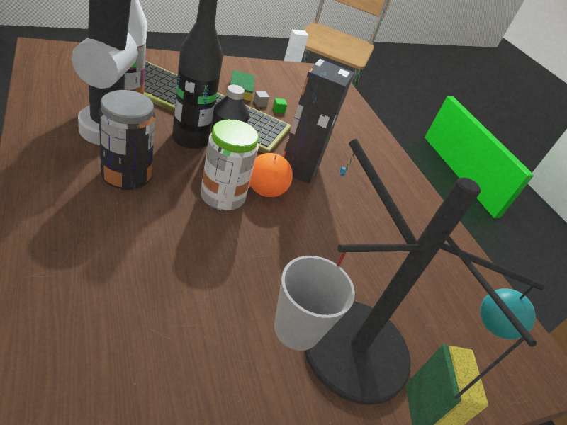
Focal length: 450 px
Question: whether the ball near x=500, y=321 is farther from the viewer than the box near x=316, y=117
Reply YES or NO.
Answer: NO

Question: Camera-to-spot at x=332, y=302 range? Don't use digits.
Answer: forty-nine centimetres

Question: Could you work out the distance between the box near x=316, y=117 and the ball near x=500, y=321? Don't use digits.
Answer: forty-seven centimetres

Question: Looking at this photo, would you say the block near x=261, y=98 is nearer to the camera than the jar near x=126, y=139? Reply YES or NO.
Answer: NO

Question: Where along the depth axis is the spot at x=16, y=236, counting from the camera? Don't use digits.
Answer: sixty-five centimetres

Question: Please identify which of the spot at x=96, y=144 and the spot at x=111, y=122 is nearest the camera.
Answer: the spot at x=111, y=122

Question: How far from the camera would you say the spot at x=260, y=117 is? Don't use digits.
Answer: one hundred one centimetres

